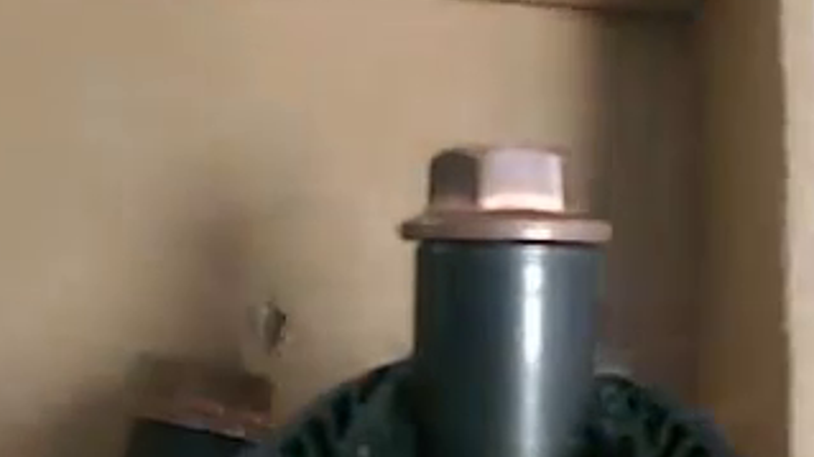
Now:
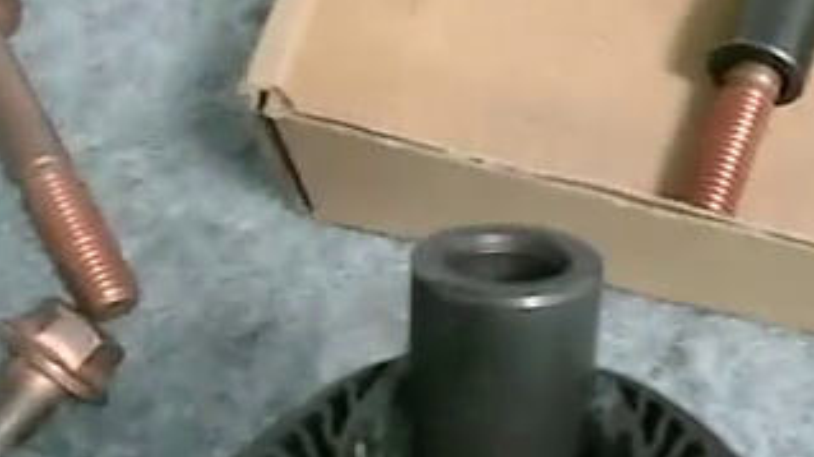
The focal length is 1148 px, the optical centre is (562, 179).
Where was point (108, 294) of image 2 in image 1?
out of view
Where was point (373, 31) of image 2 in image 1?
out of view
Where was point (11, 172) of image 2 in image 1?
out of view
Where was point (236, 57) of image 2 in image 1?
out of view
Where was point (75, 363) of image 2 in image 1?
out of view
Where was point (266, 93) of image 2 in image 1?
out of view
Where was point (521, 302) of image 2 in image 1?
moved
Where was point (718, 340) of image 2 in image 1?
out of view
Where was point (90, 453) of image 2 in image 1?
out of view
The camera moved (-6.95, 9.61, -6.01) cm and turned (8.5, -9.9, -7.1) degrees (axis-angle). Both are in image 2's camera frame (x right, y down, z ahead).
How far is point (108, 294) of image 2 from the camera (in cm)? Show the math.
Same point in image 1: out of view, so can't triangulate
Estimated depth ~ 18.4 cm
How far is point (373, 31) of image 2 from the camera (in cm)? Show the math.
Same point in image 1: out of view, so can't triangulate
Estimated depth ~ 19.6 cm
